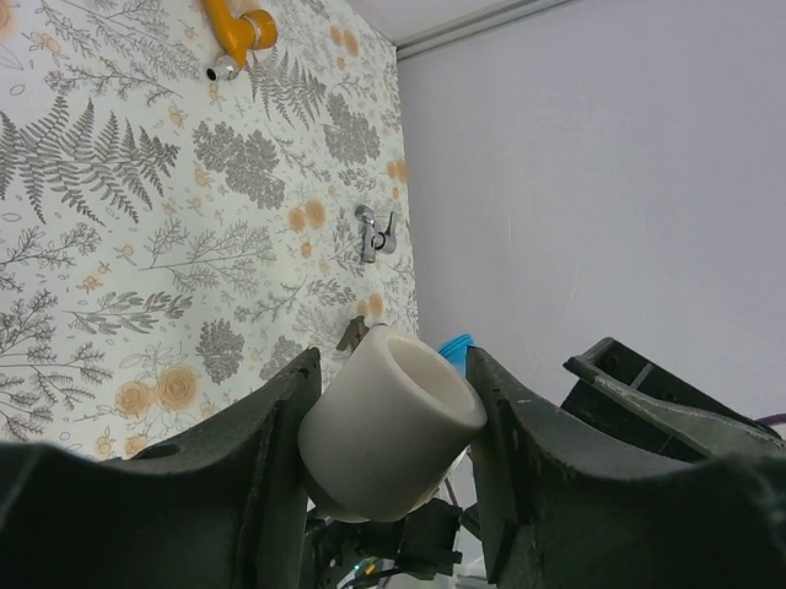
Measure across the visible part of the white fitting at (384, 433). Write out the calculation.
Physical size: about 4.6 cm
Endpoints: (326, 511), (441, 358)
Size in pixels = sqrt((441 - 326)^2 + (511 - 358)^2) = 191 px
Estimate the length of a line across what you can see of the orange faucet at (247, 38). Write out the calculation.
Physical size: about 6.6 cm
Endpoints: (217, 40), (276, 37)
Size in pixels = sqrt((276 - 217)^2 + (40 - 37)^2) = 59 px
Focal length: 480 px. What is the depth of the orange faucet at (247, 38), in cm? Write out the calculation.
Depth = focal length * physical size / size in pixels = 480 * 6.6 / 59 = 53.7 cm
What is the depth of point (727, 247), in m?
0.696
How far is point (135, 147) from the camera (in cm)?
41.1
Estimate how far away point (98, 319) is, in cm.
37.5
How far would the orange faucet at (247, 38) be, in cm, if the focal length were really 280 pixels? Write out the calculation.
Depth = focal length * physical size / size in pixels = 280 * 6.6 / 59 = 31.3 cm
